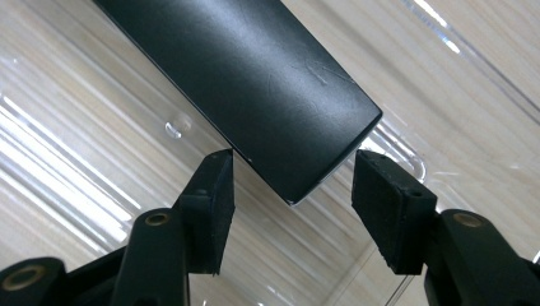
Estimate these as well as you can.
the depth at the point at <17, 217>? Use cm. It's about 13.9 cm away.
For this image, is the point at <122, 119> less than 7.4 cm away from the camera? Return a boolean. false
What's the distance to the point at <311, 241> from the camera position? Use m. The camera is 0.157 m from the point at <311, 241>.
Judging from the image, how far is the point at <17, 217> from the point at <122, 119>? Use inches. Best guess: 2.8 in.
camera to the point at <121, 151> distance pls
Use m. It's 0.146 m away.
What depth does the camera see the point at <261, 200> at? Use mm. Somewhere near 154 mm.
